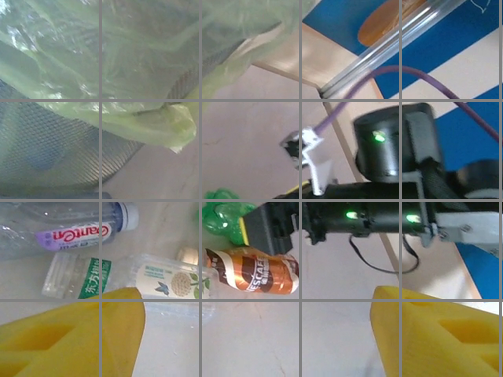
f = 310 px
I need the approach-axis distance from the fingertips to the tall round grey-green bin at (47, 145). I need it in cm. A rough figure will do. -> Around 16 cm forward.
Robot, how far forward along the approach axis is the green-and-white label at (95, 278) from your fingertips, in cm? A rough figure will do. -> Estimated 15 cm.
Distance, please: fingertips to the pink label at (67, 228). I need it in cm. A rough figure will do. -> Approximately 25 cm.
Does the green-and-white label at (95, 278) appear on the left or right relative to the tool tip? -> That's left.
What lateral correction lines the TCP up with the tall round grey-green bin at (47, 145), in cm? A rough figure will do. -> For the tall round grey-green bin at (47, 145): 17 cm to the left.
